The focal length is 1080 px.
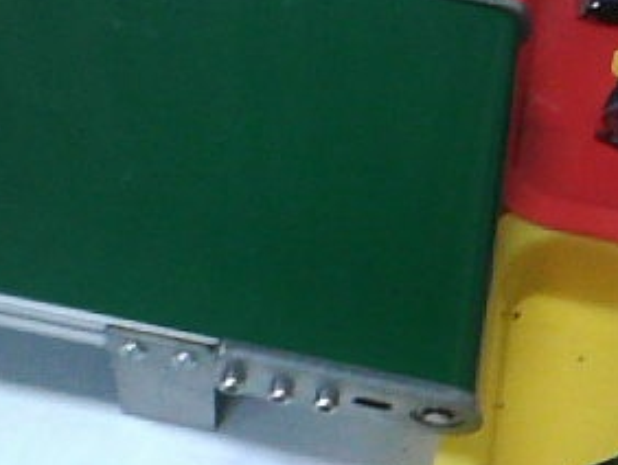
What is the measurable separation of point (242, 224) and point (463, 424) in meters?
0.091

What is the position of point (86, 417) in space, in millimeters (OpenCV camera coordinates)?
(-77, 64, 371)

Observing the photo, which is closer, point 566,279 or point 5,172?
point 5,172

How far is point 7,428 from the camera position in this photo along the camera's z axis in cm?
36.7

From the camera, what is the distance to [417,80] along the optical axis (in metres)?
0.366

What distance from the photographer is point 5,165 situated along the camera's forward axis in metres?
0.337

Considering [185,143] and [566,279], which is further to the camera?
[566,279]

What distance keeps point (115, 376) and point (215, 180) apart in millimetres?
70

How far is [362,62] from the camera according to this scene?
368 mm

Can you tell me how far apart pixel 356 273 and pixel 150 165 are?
0.074m

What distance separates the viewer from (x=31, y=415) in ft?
1.214

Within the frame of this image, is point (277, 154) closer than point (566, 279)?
Yes

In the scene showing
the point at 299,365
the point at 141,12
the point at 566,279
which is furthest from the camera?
the point at 566,279

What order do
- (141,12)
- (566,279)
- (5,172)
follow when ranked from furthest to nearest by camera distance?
(566,279) → (141,12) → (5,172)

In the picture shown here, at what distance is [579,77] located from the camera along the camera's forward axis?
0.461 m

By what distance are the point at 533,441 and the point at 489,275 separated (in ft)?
0.255

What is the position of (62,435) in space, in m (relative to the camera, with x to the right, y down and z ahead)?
(-0.085, 0.070, 0.367)

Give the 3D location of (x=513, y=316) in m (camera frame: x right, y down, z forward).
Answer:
(0.076, 0.032, 0.401)

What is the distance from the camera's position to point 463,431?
0.324 meters

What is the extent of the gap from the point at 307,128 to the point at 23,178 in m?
0.091

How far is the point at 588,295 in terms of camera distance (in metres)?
0.402

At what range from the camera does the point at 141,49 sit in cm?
36.3

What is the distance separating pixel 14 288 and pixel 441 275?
12.8 cm
